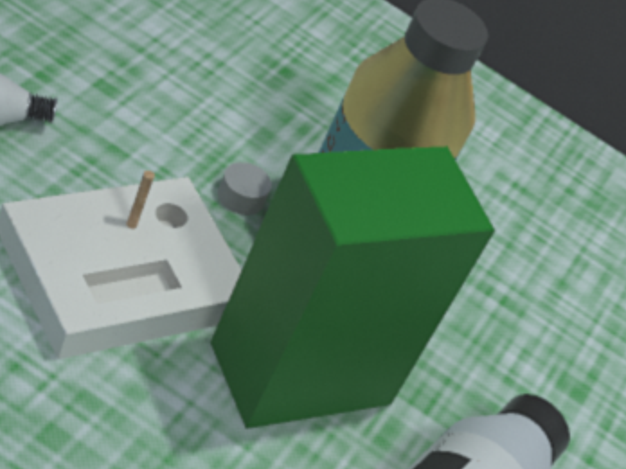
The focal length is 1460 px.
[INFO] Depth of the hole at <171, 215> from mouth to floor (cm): 1.1
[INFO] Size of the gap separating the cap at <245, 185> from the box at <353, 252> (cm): 6.5
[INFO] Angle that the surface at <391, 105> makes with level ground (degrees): 62
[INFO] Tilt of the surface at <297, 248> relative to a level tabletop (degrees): 90
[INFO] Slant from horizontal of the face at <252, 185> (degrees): 0
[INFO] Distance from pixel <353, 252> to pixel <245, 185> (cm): 15.1
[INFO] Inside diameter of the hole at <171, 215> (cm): 1.4
